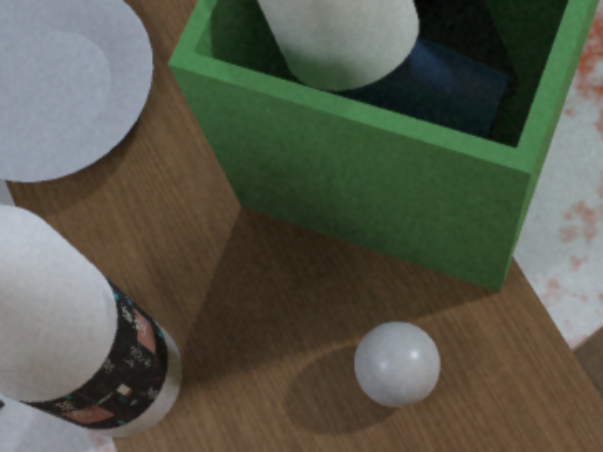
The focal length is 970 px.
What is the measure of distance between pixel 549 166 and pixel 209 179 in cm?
25.3

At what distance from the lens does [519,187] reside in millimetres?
498

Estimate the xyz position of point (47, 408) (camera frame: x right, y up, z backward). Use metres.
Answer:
(-0.146, -0.105, -0.557)

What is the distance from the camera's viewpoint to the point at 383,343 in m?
0.62

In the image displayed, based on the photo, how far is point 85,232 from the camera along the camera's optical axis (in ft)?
2.42

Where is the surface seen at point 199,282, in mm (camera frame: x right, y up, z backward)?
(-75, -41, -712)

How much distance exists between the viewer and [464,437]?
0.65m

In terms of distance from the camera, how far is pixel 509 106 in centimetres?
72.5

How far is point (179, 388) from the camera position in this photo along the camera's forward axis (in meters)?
0.69

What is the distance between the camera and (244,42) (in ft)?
1.94

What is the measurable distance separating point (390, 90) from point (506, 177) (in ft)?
0.44

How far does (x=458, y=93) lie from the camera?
23.47 inches

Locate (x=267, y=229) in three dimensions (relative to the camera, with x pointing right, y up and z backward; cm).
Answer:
(-2.5, -0.3, -71.9)

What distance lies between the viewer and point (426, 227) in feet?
2.01
